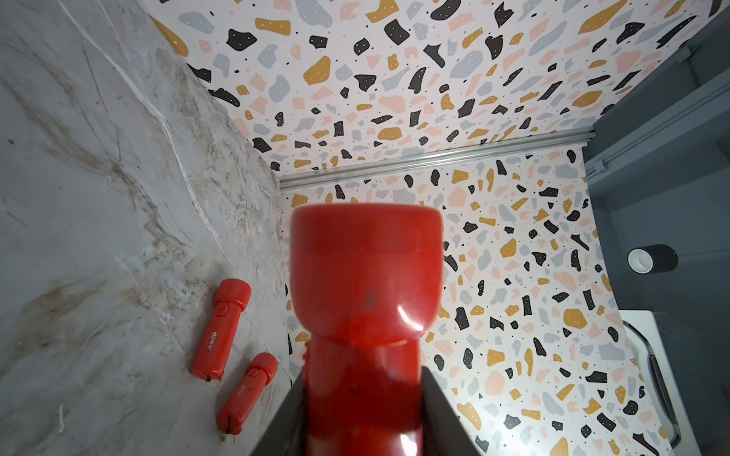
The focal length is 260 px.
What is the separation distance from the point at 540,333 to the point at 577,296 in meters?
0.154

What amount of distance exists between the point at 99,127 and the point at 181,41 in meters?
0.229

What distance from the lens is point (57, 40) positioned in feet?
0.687

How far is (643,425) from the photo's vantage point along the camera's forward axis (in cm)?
67.0

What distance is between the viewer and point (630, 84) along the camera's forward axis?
2.047ft

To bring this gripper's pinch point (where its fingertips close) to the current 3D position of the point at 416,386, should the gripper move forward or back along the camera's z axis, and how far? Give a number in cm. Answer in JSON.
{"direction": "back", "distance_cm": 1.9}

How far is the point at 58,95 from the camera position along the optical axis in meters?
0.204

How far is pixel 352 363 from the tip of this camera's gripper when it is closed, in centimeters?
3.3

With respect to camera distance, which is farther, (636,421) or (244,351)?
(636,421)

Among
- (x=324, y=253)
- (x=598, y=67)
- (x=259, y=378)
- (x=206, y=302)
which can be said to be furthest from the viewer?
(x=598, y=67)

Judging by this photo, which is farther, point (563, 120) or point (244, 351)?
point (563, 120)

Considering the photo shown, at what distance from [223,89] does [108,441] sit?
18.99 inches

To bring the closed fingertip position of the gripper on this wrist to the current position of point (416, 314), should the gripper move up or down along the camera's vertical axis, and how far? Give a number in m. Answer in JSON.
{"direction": "up", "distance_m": 0.031}

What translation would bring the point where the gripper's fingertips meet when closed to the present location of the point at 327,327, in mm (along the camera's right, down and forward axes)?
(-9, -28, -28)

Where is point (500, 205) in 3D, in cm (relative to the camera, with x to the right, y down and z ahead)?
(42.7, -9.2, 78.0)

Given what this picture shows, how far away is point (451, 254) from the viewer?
759mm

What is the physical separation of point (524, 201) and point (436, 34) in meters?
0.560

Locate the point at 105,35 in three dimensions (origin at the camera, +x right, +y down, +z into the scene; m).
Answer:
(-0.251, -0.187, 0.252)

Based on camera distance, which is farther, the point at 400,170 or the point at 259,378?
the point at 400,170

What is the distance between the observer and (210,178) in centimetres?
39.6

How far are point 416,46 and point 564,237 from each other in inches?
26.96

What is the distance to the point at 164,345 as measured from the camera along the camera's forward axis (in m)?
0.272

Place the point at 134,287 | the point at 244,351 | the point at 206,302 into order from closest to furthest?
1. the point at 134,287
2. the point at 206,302
3. the point at 244,351

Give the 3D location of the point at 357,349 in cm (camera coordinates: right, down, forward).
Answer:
(-0.1, 2.7, 6.7)

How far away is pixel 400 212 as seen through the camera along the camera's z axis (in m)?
0.066

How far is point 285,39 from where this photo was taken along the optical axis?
398 mm

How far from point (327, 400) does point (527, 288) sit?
0.839m
